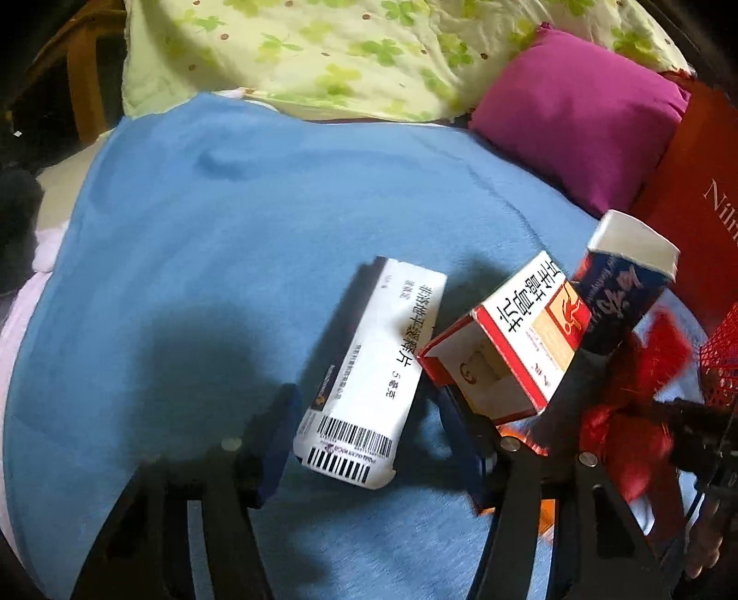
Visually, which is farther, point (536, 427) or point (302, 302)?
point (302, 302)

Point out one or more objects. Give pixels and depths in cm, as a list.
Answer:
- blue blanket (230,240): 19.4 cm

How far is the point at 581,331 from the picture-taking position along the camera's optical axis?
10.0cm

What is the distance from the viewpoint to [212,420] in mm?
118

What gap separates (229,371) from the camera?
0.14 metres

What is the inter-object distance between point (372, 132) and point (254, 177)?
0.683 feet

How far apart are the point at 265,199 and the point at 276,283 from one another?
0.11 m

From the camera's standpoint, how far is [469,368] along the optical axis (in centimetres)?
9.7

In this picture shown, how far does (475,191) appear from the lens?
255 millimetres

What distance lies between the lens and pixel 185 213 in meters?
0.22

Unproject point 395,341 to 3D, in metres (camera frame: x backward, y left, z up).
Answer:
(-0.115, -0.013, -0.010)

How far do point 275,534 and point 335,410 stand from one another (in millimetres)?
67

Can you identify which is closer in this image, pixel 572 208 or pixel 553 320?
pixel 553 320

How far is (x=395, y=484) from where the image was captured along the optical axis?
11.0 centimetres

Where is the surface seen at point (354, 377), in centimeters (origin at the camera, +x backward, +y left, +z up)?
(-10.9, 0.4, -2.4)

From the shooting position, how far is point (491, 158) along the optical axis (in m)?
0.36

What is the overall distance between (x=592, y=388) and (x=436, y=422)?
0.363 ft

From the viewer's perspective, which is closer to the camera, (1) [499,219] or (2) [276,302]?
(2) [276,302]
